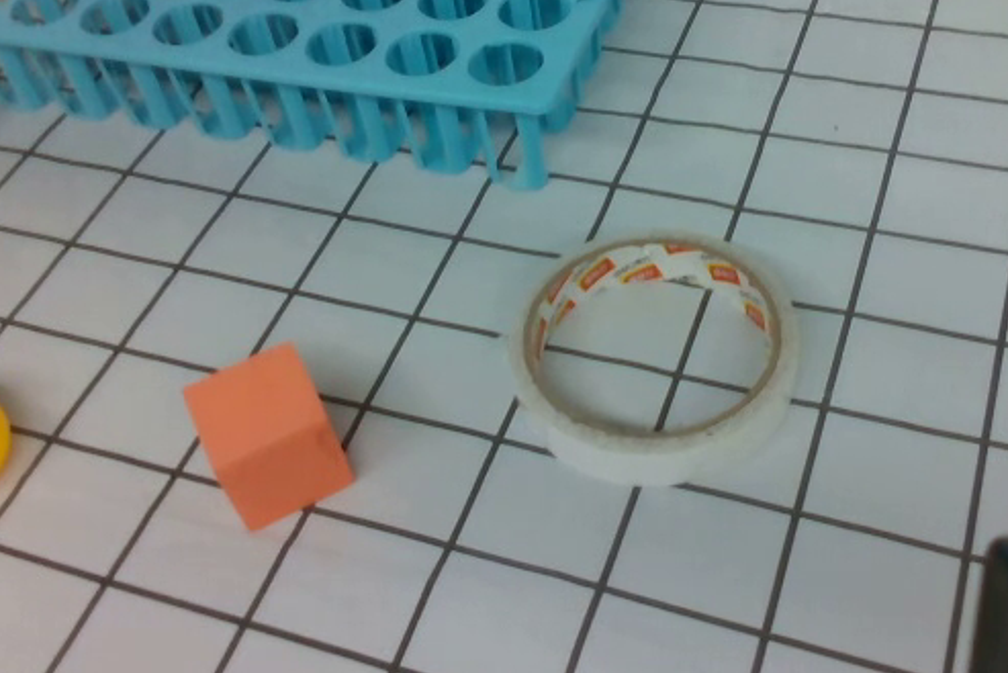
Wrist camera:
width of the tape roll at x=620, y=453 = 9.2 cm.
